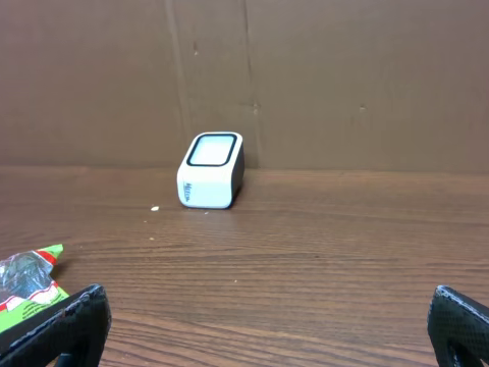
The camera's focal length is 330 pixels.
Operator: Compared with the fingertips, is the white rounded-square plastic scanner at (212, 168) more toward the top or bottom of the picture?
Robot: top
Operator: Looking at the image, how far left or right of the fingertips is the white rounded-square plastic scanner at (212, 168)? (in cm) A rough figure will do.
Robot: left 9 cm
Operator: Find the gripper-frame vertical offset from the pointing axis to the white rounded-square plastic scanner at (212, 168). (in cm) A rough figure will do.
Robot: down 13 cm
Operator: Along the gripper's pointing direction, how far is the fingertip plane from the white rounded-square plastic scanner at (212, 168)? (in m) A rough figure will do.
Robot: roughly 0.41 m
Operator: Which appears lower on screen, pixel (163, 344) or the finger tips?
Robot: pixel (163, 344)
